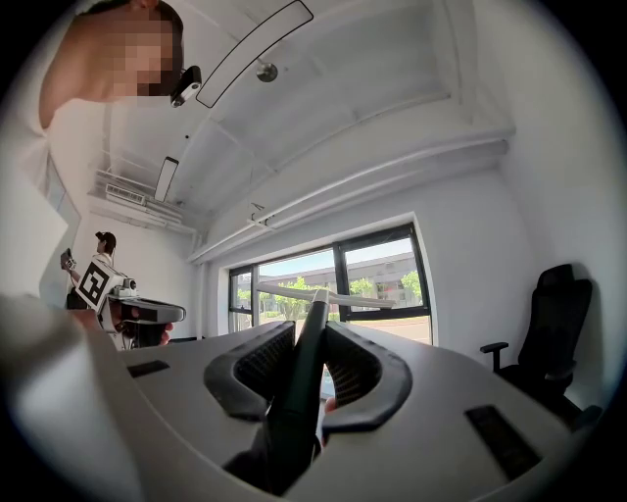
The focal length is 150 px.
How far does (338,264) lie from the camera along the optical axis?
176.4 centimetres

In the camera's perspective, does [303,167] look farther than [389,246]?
Yes

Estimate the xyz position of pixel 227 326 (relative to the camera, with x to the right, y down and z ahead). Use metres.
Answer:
(-1.822, 1.693, 2.785)

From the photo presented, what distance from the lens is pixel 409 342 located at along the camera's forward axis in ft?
0.20

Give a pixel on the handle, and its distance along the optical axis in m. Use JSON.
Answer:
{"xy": [306, 373], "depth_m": 0.074}

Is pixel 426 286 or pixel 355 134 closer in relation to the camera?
pixel 426 286

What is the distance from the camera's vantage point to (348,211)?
1.53m

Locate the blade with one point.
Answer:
(332, 298)

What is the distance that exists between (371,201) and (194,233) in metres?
3.95

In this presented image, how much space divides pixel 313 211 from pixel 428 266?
119.9cm

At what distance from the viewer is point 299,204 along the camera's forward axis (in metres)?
1.48

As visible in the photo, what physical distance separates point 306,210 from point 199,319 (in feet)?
11.70

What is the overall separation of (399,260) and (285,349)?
5.495 ft

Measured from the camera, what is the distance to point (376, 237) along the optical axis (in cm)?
156.4

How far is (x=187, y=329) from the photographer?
2.68m

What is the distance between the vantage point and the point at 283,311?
87.19 inches

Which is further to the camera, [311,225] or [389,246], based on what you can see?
[311,225]

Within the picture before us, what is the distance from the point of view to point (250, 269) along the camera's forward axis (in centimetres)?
274.5

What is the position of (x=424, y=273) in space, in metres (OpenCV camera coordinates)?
(1.119, 0.238, 1.236)
